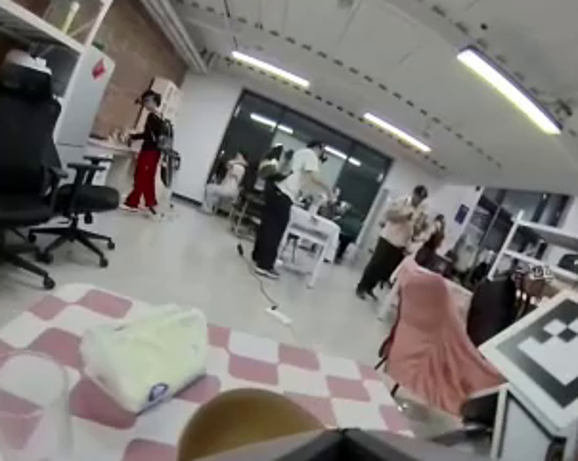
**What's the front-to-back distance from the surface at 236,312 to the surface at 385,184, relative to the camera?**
3.07 m

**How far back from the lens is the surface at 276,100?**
5.24 m

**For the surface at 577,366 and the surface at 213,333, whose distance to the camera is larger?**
The surface at 213,333

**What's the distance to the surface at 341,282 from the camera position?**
4.02 m

